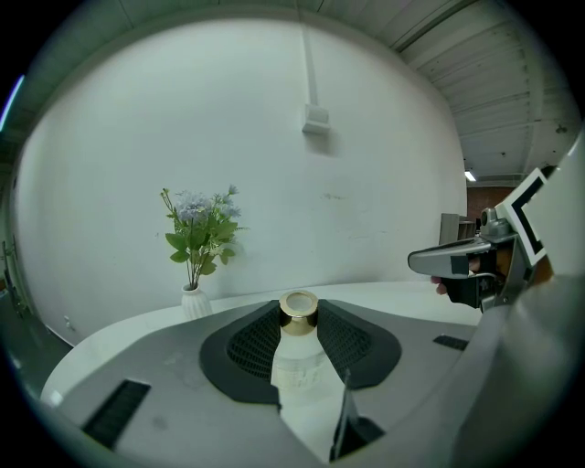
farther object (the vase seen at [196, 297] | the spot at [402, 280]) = The spot at [402, 280]
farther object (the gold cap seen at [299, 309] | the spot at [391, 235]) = The spot at [391, 235]
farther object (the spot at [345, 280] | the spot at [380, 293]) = The spot at [345, 280]
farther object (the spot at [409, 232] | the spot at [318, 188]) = The spot at [409, 232]
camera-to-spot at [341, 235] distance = 47.0 centimetres
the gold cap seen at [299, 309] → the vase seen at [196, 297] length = 22.8 centimetres
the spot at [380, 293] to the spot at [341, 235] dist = 23.6 centimetres
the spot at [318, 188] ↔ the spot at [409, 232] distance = 54.0 centimetres
